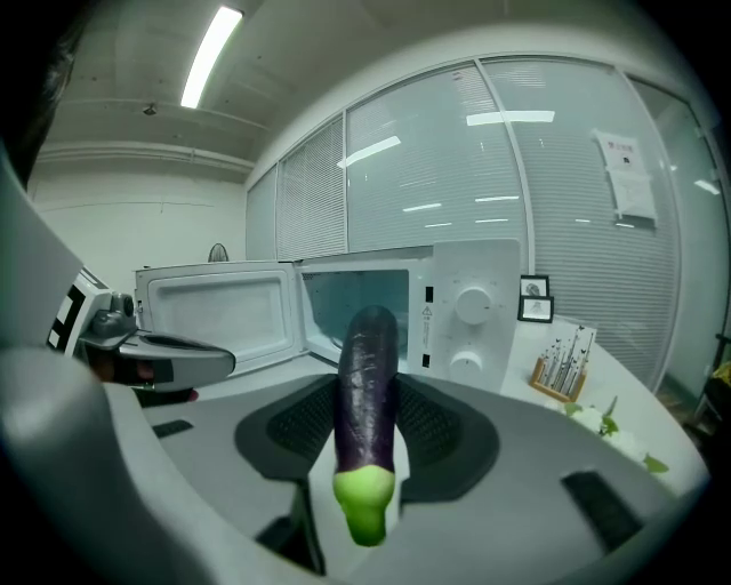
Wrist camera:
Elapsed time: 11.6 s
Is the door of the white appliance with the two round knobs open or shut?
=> The door of the white appliance is open.
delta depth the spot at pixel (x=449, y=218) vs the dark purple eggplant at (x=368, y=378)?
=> about 69.9 centimetres
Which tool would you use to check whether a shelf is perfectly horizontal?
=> A spirit level
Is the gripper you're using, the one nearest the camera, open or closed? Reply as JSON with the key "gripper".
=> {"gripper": "closed"}
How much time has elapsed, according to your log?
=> 11.6 seconds
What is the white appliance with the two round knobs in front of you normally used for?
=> It is a microwave, normally used for heating or cooking food.
